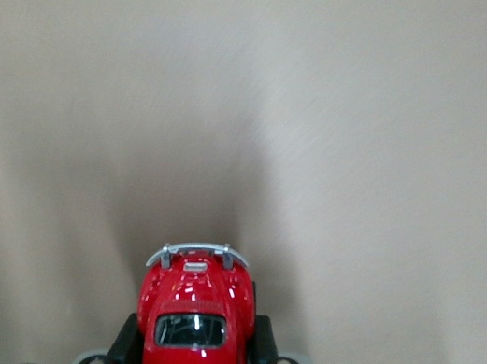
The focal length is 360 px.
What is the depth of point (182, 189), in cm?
18.2
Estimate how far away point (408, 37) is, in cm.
17.6
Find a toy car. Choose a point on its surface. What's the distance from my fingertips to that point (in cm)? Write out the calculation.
Where the fingertips would meet: pixel (201, 336), depth ≈ 16.4 cm
Toy car: pixel (197, 294), depth ≈ 13.2 cm
Forward = object depth - fingertip depth = 13.2 - 16.4 = -3.2 cm
Right of the fingertips ≈ 0.1 cm
Down from the fingertips ≈ -2.7 cm
Total distance = √(forward² + right² + down²) = √((-3.2)² + 0.1² + (-2.7)²) = 4.2 cm
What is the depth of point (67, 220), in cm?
18.2
